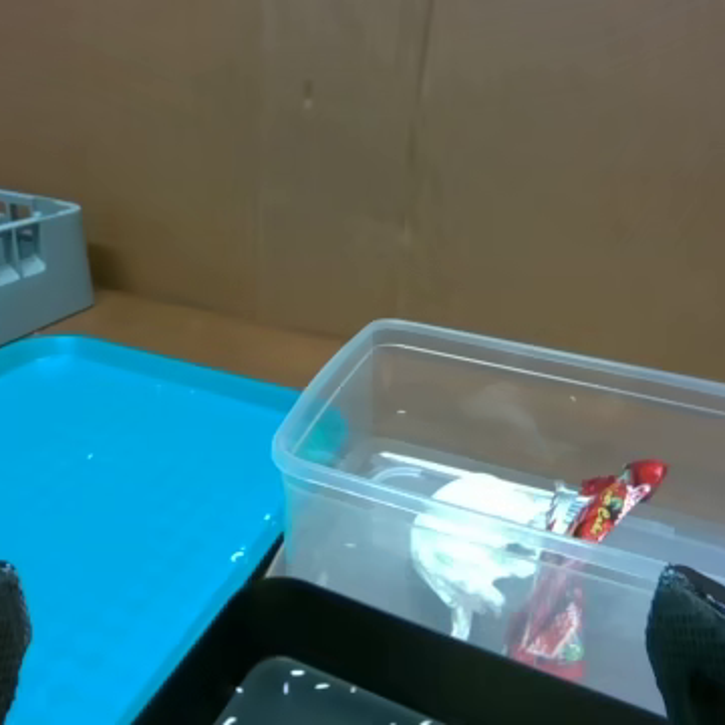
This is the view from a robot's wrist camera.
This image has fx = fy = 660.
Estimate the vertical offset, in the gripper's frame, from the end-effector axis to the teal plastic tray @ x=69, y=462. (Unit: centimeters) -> down: 17.0 cm
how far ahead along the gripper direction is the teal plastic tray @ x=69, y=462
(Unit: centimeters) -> 29.3 cm
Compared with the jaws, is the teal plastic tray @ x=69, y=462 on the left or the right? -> left
